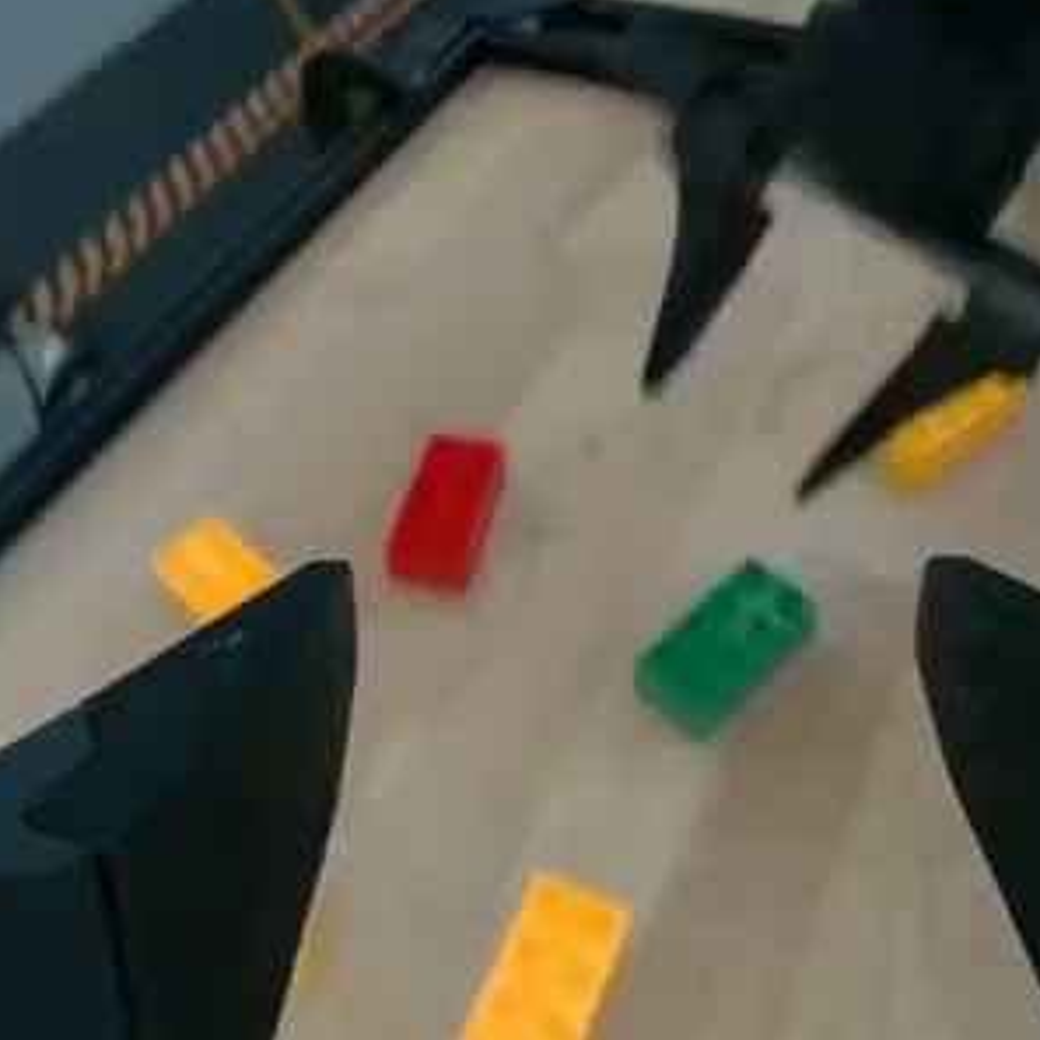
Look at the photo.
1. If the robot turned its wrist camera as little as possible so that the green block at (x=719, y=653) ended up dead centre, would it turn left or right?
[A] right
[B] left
[A] right
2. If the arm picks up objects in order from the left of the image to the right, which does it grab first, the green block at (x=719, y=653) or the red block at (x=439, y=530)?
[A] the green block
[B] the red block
[B] the red block
